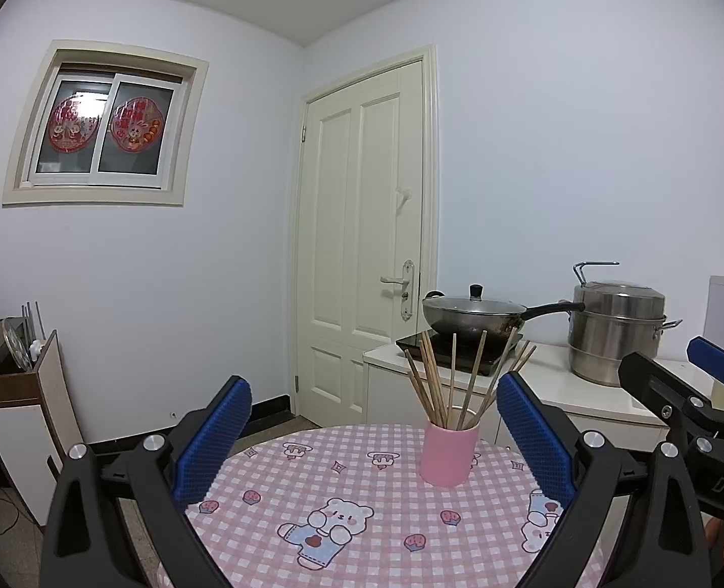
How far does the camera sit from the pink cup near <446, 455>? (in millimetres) 387
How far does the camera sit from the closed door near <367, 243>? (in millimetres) 1437
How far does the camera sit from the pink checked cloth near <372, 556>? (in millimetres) 264
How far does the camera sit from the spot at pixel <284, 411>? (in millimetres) 1899
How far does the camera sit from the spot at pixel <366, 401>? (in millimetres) 841
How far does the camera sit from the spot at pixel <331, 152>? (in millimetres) 1559
